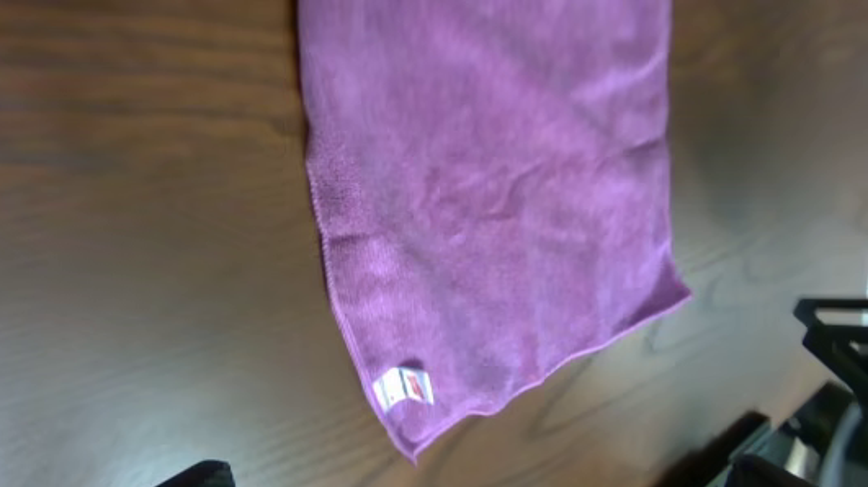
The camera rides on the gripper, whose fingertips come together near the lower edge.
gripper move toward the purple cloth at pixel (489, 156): right 1 cm, up 1 cm, forward 25 cm
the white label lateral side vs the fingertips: left
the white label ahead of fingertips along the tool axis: 18 cm
